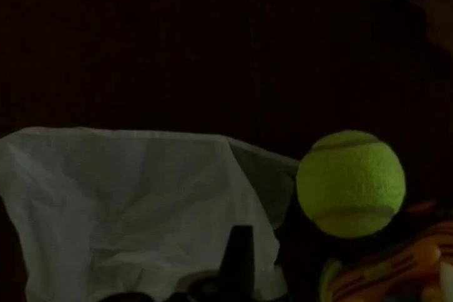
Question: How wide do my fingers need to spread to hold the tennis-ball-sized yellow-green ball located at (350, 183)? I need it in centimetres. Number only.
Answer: 6.1

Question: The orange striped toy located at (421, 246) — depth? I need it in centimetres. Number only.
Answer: 26.5

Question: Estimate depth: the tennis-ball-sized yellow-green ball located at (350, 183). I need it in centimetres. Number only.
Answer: 25.1

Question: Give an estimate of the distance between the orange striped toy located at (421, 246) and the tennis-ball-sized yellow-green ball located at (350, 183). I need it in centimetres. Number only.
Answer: 5.8

